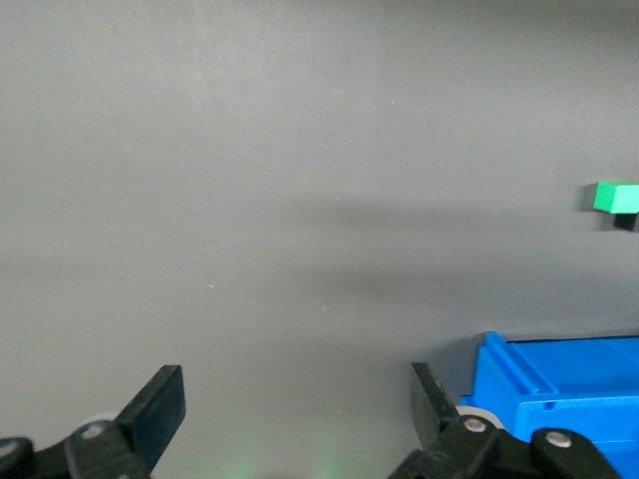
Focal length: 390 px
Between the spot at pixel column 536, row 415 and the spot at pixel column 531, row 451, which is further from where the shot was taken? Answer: The spot at pixel column 536, row 415, I'd say.
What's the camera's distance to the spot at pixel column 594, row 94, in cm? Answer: Maybe 47.7 cm.
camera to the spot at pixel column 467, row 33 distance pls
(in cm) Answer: Looks like 45.1 cm.
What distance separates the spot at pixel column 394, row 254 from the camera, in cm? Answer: That's 52.8 cm.
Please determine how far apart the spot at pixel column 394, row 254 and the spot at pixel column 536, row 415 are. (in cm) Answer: roughly 28.5 cm
